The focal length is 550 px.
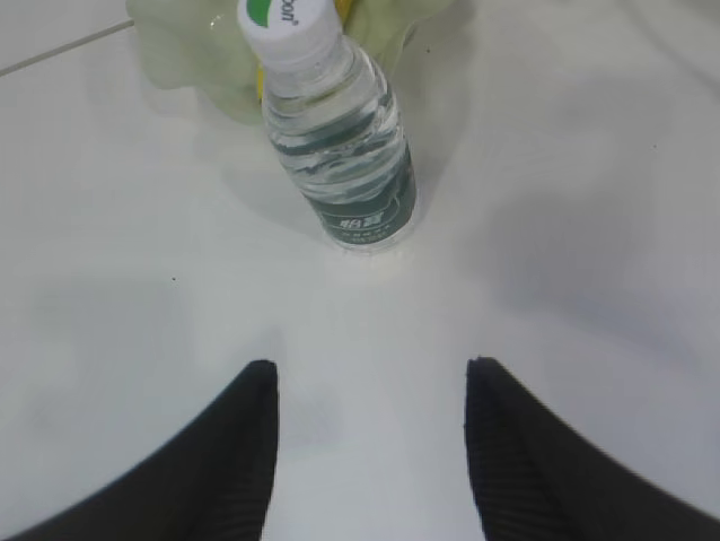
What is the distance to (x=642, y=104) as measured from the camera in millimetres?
336

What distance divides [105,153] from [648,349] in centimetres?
37.4

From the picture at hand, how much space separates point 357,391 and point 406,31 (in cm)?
23.8

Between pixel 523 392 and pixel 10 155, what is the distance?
447 mm

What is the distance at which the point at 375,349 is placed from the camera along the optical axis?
31.9cm

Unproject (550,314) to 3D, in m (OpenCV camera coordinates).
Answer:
(0.104, 0.024, 0.306)

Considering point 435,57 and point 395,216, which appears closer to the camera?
point 395,216

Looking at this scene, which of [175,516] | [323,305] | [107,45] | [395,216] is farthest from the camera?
[107,45]

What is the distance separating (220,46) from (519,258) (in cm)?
26.5

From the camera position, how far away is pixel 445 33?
1.247 ft

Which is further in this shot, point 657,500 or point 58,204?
point 58,204

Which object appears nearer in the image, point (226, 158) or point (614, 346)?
point (614, 346)

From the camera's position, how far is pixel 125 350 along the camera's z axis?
349mm

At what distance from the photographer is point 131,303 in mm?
359

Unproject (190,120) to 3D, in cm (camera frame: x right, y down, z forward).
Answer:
(-12.2, -10.8, 39.8)

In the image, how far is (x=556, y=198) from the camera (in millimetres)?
327

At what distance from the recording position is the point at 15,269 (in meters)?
0.386

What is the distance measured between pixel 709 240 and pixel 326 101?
22.8 centimetres

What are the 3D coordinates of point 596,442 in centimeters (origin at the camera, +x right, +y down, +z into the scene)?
(11.8, 8.6, 28.2)

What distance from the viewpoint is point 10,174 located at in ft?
1.358

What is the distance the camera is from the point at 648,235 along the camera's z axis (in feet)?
1.018

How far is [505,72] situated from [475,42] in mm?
32

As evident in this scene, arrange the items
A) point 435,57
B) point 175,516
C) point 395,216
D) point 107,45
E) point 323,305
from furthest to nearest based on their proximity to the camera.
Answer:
point 107,45
point 435,57
point 323,305
point 395,216
point 175,516
